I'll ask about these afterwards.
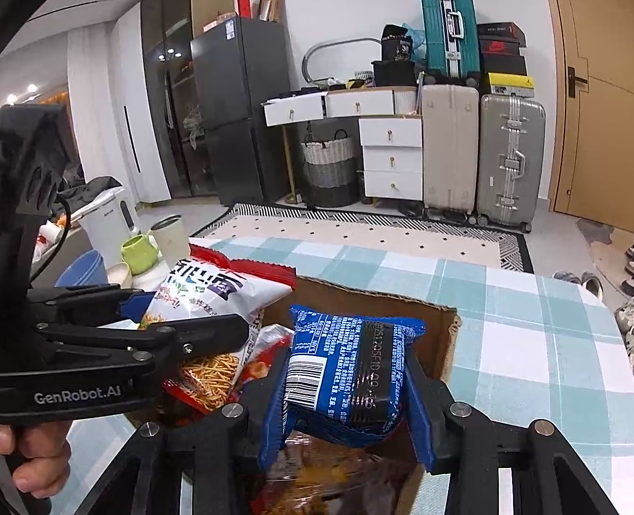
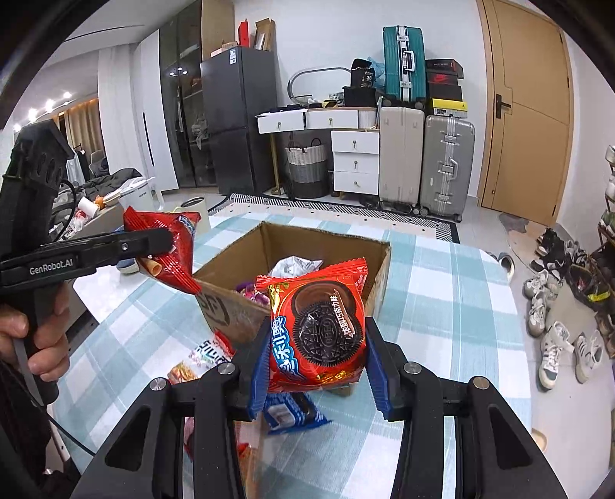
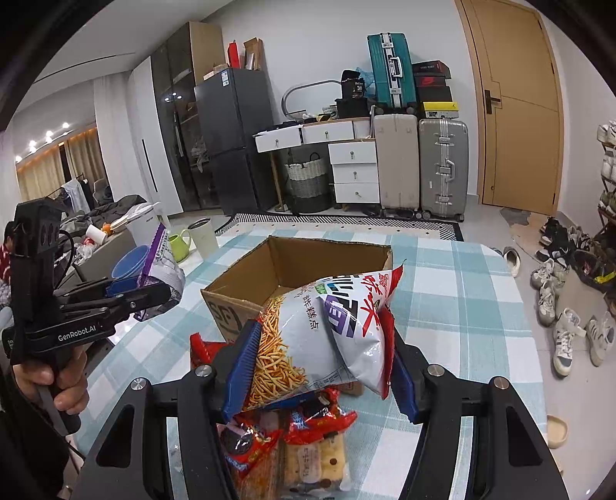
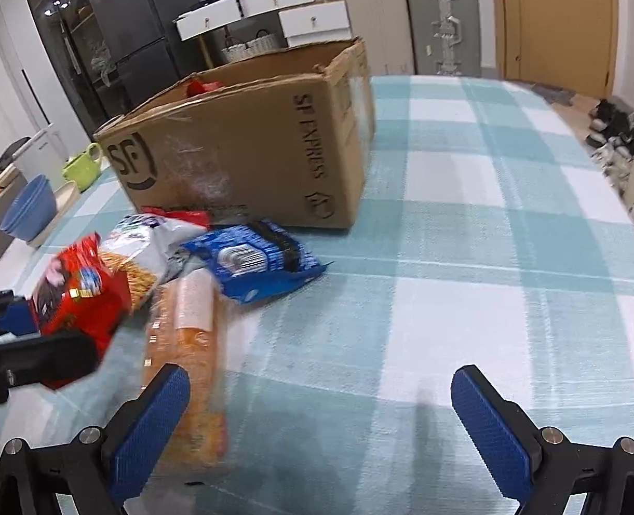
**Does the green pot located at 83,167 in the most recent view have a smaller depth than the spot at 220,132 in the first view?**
Yep.

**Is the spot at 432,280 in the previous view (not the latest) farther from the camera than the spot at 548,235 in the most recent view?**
Yep.

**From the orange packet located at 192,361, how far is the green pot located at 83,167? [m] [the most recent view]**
About 0.97 meters.

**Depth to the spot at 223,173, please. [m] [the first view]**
About 2.75 meters.

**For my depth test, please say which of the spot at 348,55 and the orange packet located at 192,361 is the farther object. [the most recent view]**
The spot at 348,55.

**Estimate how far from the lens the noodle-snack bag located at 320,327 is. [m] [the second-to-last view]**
About 0.10 meters.

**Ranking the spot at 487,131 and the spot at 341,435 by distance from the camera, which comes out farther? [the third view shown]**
The spot at 487,131.

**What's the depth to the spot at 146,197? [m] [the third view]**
About 3.07 meters.

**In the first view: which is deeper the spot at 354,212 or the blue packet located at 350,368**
The spot at 354,212.

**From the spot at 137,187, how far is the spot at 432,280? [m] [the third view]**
About 4.29 meters.

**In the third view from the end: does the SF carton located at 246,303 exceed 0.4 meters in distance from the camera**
Nope.

